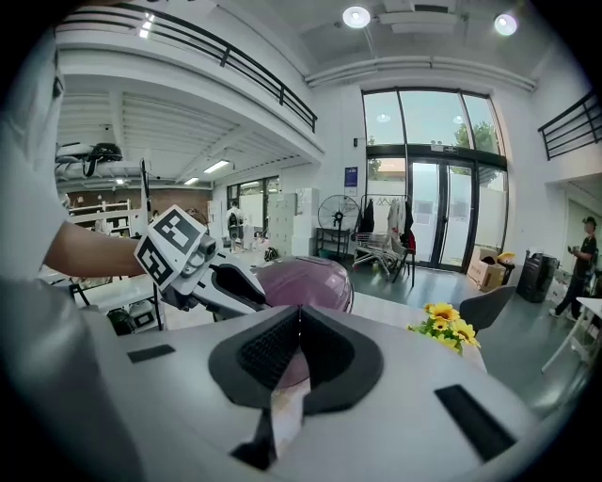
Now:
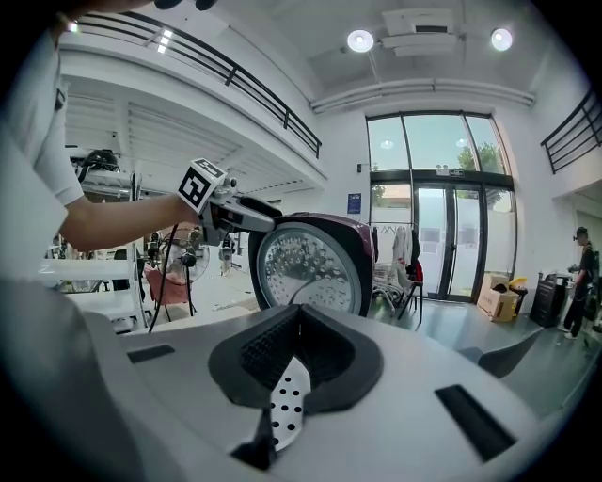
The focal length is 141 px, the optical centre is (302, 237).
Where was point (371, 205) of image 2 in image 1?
[367, 178]
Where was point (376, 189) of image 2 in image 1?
[372, 163]
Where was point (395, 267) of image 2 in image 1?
[389, 236]
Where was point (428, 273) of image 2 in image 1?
[420, 242]
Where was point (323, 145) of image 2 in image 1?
[318, 119]
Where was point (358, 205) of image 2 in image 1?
[355, 178]
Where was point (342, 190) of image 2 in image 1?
[339, 164]
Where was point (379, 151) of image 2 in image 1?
[375, 124]
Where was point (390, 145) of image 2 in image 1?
[386, 118]
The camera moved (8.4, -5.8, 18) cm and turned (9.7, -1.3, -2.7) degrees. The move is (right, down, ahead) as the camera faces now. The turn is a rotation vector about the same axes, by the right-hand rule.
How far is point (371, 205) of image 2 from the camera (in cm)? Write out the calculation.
In image 1: (367, 178)
Lens distortion: small
Corrected for the turn = (367, 178) rotated by (-9.7, 1.3, 2.7) degrees = (369, 207)
Parallax in x = 369 − 371 = -2 px, too small to triangulate
Estimated depth ≈ 290.6 cm
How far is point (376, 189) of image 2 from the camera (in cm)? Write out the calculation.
In image 1: (372, 163)
Lens distortion: too large to triangulate
Estimated depth ≈ 292.2 cm
